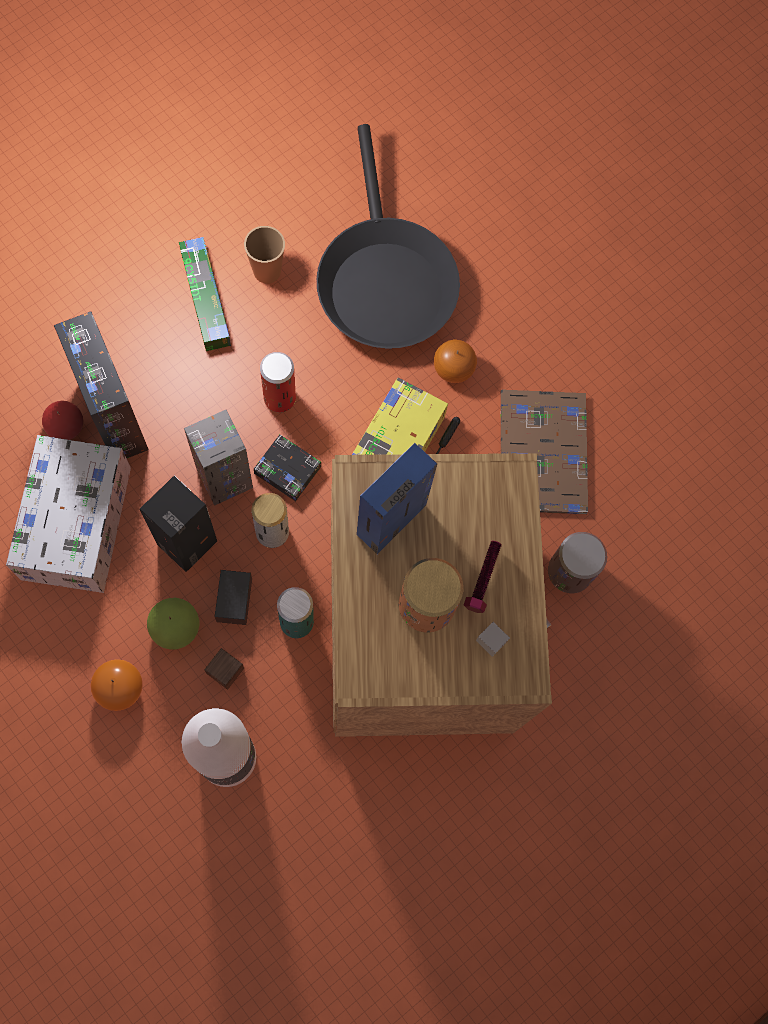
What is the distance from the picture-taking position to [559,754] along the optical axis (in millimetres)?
1945

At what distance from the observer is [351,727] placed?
5.992ft

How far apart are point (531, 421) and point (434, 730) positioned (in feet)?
1.775

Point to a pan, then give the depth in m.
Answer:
(386, 274), 2.155 m

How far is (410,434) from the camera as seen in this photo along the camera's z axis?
2014mm

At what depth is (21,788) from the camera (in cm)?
189.5

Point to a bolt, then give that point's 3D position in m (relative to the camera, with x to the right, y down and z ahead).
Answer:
(483, 580), at (0.129, 0.089, 1.644)

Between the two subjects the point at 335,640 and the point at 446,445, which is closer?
the point at 335,640

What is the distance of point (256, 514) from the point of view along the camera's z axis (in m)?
1.891

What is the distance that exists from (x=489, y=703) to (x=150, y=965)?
664mm

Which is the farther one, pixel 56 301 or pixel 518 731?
pixel 56 301

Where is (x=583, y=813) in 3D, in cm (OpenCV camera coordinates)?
(30.3, 45.9, 192.2)

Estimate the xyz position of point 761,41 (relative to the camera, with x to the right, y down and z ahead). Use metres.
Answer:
(0.695, -0.866, 2.327)

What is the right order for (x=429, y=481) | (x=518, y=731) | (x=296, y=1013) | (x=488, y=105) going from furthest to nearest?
(x=488, y=105), (x=518, y=731), (x=296, y=1013), (x=429, y=481)

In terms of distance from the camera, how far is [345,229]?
7.153 feet

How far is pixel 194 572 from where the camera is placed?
78.71 inches

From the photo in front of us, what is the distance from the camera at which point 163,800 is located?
1899 mm

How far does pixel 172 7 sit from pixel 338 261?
1.947ft

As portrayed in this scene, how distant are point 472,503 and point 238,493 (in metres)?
0.489
